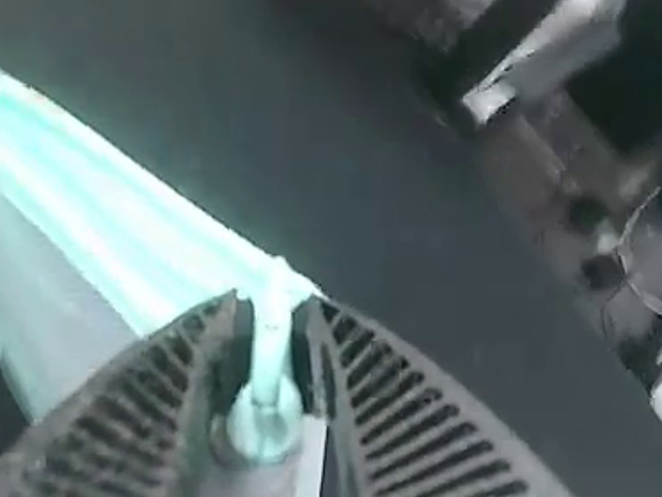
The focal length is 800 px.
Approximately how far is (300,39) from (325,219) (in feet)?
0.391

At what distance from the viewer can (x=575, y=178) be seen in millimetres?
1653

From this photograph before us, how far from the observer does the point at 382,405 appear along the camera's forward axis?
0.105 meters

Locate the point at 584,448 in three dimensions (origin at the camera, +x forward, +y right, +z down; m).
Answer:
(0.460, 0.142, 0.111)

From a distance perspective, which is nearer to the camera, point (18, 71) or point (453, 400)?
point (453, 400)

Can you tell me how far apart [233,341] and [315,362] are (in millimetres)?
12

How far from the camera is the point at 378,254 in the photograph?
0.446 metres

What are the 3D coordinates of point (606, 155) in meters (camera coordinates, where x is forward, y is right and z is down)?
(1.719, 0.591, -0.200)

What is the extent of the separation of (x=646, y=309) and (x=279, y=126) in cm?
134.9

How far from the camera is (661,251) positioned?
5.590 feet

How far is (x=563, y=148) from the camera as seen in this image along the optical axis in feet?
5.478

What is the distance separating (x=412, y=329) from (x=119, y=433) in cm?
35.0

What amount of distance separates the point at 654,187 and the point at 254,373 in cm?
176.4

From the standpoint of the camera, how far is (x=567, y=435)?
0.458 meters

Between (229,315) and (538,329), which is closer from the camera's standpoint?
(229,315)

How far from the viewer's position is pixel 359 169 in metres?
0.463

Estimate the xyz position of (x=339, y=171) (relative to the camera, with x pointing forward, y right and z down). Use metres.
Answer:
(0.456, 0.005, -0.044)

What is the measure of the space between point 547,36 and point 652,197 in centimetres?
102.1

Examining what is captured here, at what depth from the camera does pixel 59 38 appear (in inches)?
16.04

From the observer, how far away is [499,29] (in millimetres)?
637

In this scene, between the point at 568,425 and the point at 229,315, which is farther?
the point at 568,425
